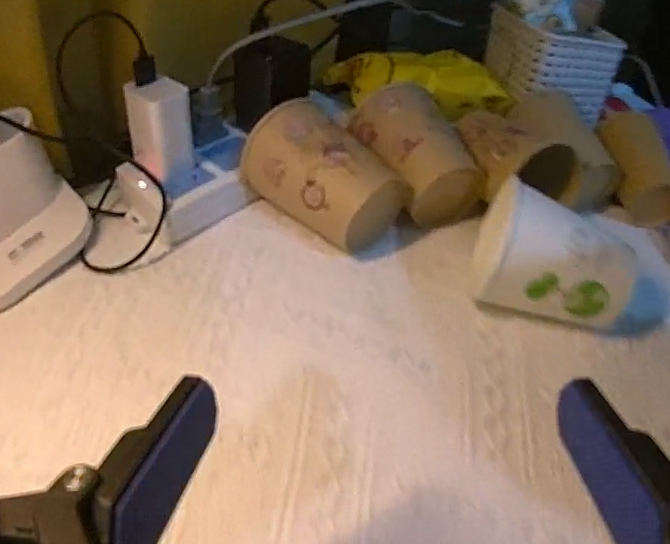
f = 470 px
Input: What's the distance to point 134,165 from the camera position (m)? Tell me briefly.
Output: About 0.261 meters.
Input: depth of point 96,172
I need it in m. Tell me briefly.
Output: Roughly 0.294 meters from the viewpoint.
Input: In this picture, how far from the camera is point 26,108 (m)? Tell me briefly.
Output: Its depth is about 0.236 meters.
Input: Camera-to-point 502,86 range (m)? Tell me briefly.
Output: It's about 0.364 meters away.
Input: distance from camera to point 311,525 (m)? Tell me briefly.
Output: That's 0.164 meters.
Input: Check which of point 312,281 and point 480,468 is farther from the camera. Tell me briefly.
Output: I think point 312,281.
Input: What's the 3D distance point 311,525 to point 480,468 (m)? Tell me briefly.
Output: Around 0.076 meters.
